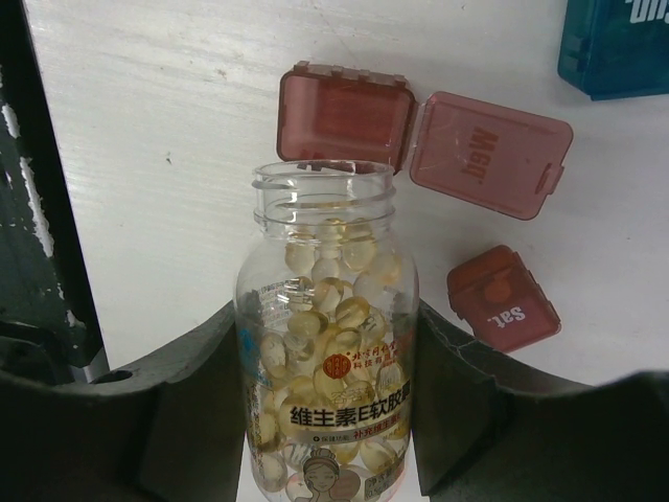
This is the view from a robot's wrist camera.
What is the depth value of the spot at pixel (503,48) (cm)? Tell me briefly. About 12.1 cm from the camera.
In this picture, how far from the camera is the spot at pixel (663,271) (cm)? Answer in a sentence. Its depth is about 15.7 cm.
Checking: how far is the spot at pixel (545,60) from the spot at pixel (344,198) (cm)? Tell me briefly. approx 8.2 cm
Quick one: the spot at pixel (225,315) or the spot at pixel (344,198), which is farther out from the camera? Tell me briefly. Probably the spot at pixel (225,315).
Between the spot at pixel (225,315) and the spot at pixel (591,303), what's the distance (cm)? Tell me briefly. ~14.8 cm
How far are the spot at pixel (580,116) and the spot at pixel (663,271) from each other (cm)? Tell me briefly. approx 7.6 cm
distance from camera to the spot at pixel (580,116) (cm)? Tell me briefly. 12.9 cm.
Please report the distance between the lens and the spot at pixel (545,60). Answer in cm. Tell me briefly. 12.2 cm from the camera.
